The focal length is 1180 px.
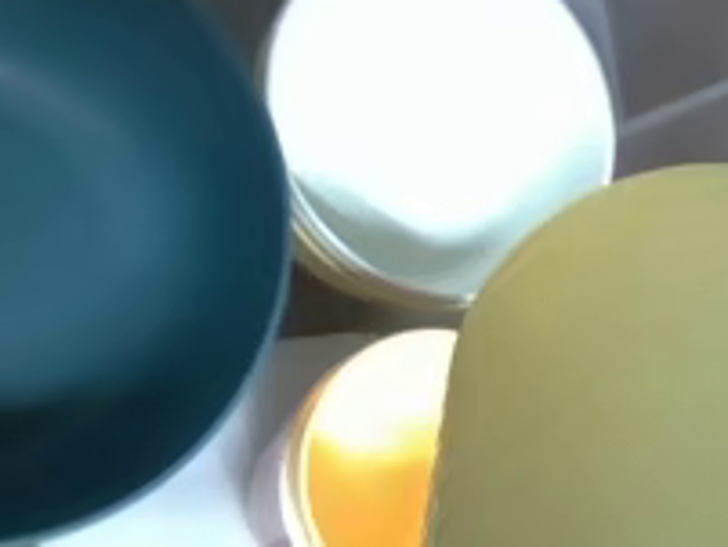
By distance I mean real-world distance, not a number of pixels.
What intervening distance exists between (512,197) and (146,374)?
14.6 cm

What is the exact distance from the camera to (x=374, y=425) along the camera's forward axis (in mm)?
296

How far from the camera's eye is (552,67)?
0.397 m

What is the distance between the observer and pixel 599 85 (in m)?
0.394

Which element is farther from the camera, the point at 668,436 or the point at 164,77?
the point at 164,77

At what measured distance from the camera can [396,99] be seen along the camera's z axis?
15.73 inches

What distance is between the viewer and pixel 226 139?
33.1 centimetres

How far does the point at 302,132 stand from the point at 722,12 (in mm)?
156

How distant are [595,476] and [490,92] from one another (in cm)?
32.8

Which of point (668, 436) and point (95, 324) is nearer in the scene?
point (668, 436)

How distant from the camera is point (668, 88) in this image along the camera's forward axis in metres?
0.442

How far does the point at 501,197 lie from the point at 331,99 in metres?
0.071

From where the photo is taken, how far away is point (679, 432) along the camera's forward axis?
0.084 meters

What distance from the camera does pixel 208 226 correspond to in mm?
342

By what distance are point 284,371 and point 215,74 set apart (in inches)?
4.54

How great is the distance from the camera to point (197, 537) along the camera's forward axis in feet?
1.233

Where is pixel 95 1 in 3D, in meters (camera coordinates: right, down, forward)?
(-0.073, -0.073, 0.324)

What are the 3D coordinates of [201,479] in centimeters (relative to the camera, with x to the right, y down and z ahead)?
(-5.3, 6.7, 37.9)

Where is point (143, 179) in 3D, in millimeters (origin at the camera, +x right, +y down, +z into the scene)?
(-66, -28, 355)

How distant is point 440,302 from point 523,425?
26.8cm
